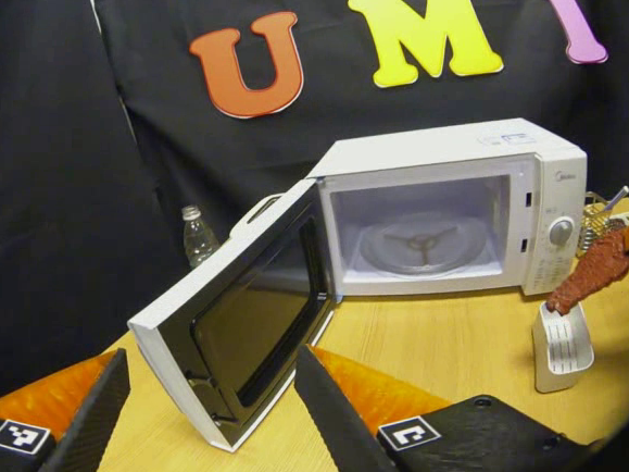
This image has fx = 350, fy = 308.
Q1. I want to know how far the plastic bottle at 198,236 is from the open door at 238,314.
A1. Just about 26.7 cm.

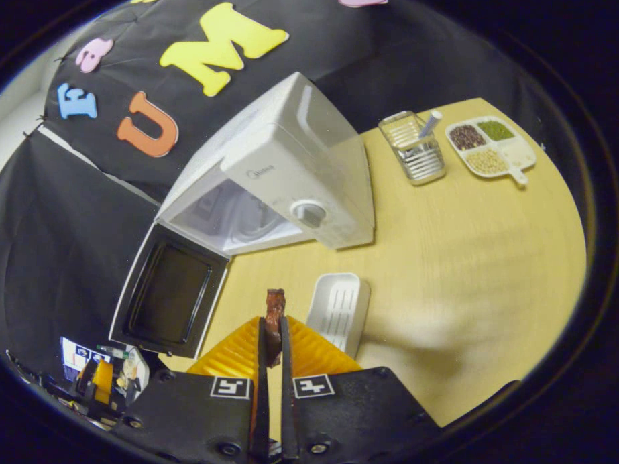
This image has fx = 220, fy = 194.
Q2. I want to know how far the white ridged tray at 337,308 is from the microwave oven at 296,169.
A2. Just about 23.9 cm.

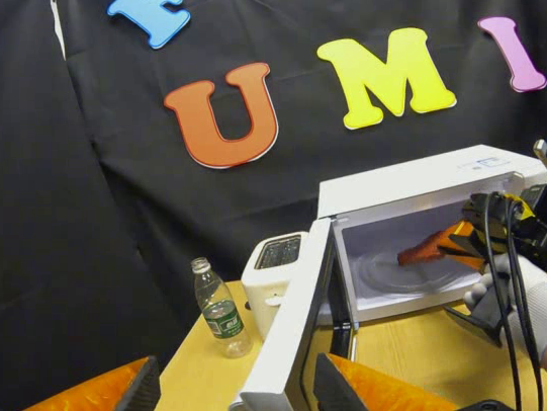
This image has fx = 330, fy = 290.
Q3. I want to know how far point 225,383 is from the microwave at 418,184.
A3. Just about 48.9 cm.

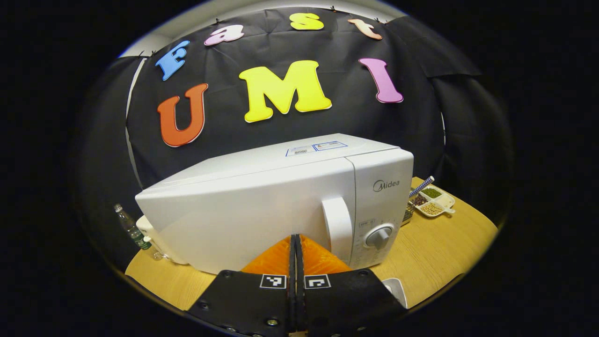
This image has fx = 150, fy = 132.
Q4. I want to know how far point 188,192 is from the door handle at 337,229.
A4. Just about 14.7 cm.

